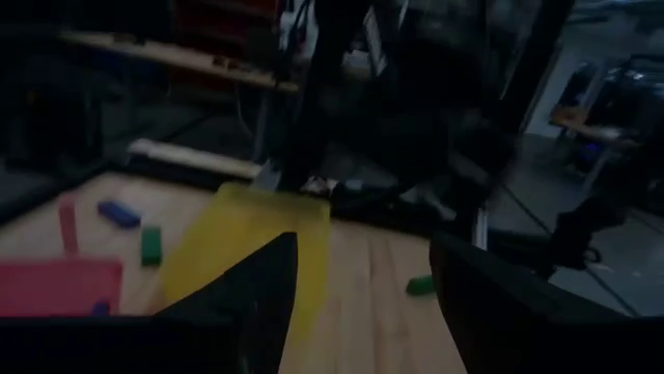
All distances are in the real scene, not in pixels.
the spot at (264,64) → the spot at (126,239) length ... 2.61 meters
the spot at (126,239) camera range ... 0.49 meters
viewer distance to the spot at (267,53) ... 2.82 meters
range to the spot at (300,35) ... 2.45 meters
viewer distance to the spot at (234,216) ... 0.58 meters
